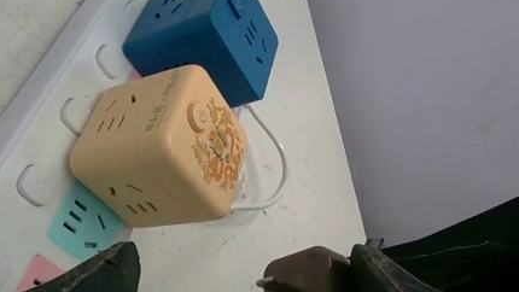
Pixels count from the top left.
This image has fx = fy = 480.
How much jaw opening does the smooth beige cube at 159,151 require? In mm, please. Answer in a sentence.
The physical width of the smooth beige cube at 159,151 comes out to 83 millimetres.

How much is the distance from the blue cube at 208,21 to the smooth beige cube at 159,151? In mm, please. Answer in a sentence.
distance from the blue cube at 208,21 to the smooth beige cube at 159,151 is roughly 81 millimetres

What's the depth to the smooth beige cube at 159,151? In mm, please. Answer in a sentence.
The z-distance from the camera to the smooth beige cube at 159,151 is 191 millimetres.

